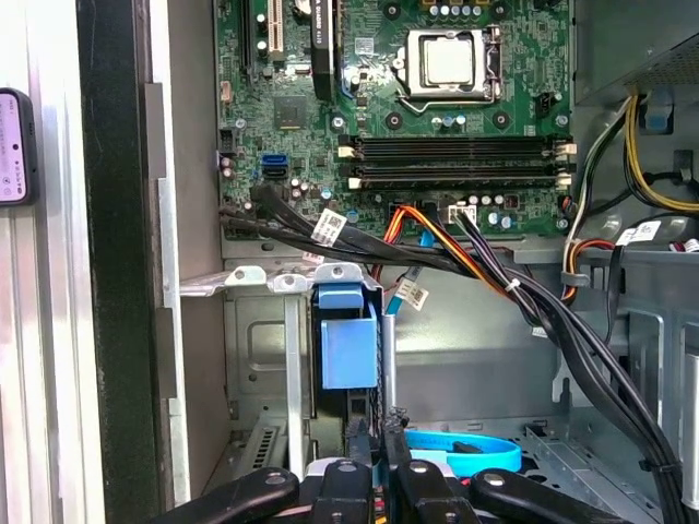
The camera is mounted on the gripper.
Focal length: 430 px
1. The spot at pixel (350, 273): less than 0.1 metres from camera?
nope
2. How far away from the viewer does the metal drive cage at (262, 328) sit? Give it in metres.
0.314 metres
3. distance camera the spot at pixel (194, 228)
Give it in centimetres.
23.4 centimetres
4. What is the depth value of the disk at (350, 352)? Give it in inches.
6.4 inches
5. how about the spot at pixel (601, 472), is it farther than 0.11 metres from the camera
yep
